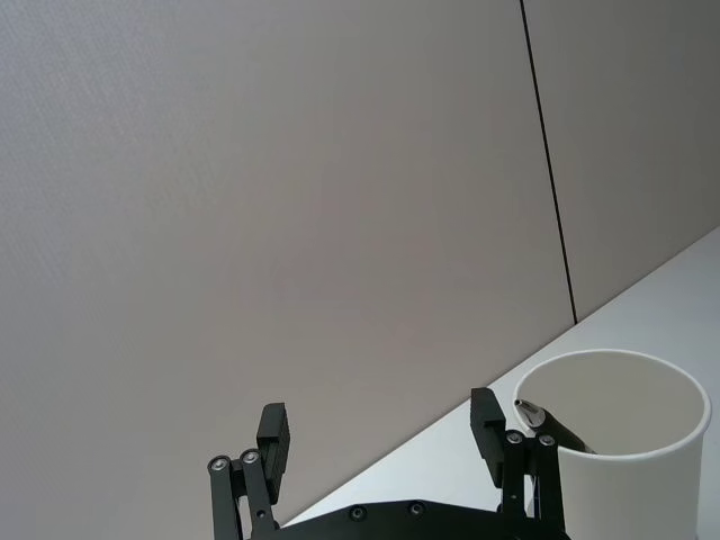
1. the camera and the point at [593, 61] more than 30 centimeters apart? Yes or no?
yes
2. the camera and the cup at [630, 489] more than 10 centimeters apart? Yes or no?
yes
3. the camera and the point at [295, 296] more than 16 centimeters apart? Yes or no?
yes
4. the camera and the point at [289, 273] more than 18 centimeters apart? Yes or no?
yes
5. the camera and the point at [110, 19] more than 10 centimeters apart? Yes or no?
yes
